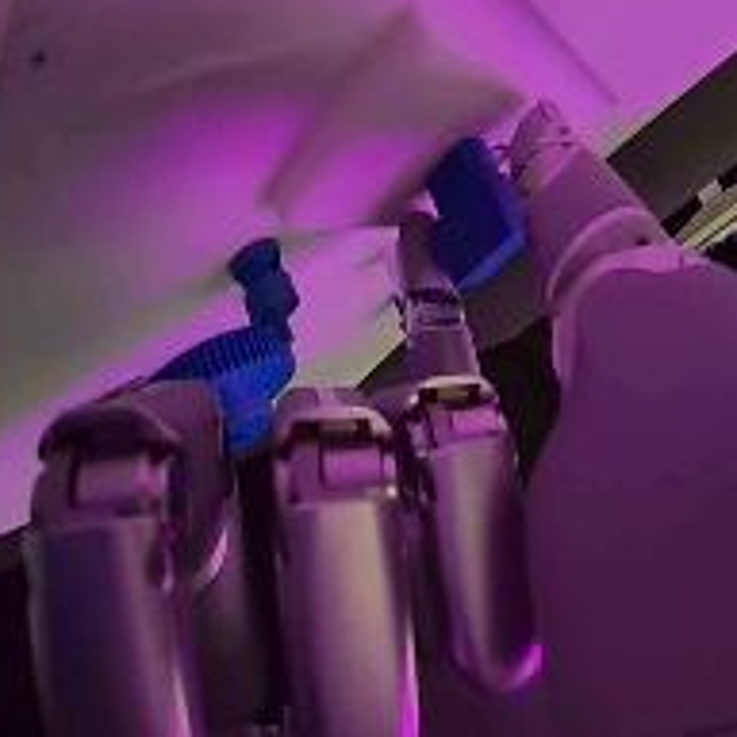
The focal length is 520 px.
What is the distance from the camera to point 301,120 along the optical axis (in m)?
0.101

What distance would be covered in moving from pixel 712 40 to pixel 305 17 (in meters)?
0.147

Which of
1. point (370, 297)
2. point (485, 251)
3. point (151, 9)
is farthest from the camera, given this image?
point (370, 297)

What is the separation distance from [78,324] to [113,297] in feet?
0.035

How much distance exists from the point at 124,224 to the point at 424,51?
0.063 meters

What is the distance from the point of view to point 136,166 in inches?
3.44

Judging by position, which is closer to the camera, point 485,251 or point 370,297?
point 485,251

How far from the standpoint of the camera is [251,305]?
0.437 ft

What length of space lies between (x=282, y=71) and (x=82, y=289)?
0.188 feet

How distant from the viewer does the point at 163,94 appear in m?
0.077

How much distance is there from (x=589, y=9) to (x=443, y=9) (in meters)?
0.034

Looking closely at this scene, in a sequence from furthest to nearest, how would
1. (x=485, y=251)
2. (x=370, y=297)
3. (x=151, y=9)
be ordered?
(x=370, y=297) > (x=485, y=251) > (x=151, y=9)

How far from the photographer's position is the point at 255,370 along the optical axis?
0.169m

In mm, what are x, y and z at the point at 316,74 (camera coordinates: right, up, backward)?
(-11, 43, -91)

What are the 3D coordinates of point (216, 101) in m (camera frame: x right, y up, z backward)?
(-0.028, 0.035, -0.085)

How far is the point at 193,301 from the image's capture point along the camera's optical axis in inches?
5.49

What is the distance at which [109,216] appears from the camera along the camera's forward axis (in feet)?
0.307

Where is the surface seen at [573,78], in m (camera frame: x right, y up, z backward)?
(0.056, 0.068, -0.130)

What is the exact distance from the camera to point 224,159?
0.099 meters

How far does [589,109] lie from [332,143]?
0.325 ft

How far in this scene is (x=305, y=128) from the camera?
0.338 feet

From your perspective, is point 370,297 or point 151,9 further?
point 370,297
